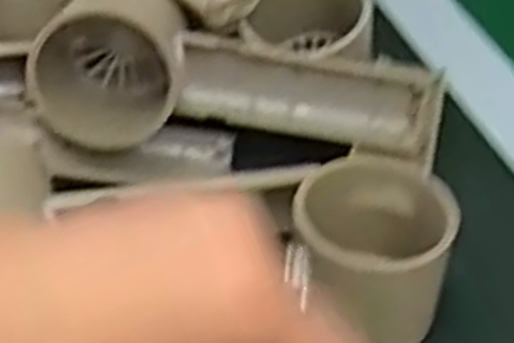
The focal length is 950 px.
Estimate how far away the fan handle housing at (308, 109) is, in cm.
39.9
